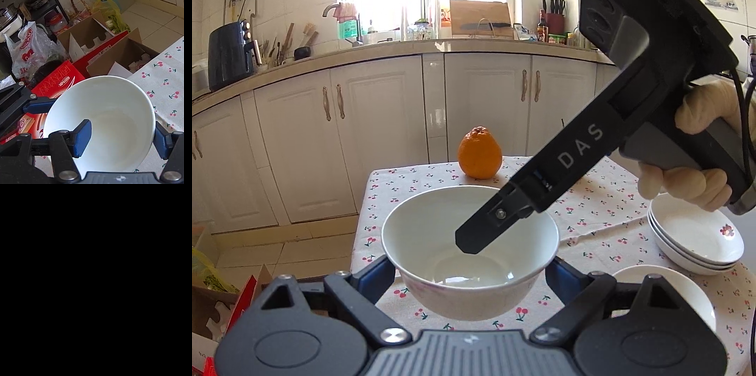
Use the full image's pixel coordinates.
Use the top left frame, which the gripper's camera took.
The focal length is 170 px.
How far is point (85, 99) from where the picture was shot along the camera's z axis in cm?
17.6

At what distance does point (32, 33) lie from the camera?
1061 mm

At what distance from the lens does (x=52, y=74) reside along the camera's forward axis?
0.677 meters

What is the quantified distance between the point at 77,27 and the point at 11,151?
98.3cm

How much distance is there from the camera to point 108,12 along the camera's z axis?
1.183 m

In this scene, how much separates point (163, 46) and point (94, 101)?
1.073 m

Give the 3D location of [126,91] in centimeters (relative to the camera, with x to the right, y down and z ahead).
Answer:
(3.1, 0.0, 15.8)

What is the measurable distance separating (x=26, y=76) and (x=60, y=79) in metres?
0.657

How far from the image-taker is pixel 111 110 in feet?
0.568

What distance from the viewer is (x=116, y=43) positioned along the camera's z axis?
712 mm

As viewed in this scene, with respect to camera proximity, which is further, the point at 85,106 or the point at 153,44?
the point at 153,44

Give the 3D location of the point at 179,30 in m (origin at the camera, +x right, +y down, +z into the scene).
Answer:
(0.621, -0.445, 1.101)

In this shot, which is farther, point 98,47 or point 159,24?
point 159,24

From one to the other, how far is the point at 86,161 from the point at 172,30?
4.095ft

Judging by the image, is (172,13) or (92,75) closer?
(92,75)

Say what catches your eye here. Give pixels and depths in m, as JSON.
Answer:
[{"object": "red carton", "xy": [60, 79], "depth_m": 0.633}]

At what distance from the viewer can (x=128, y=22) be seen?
4.550ft

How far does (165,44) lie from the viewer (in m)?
1.086
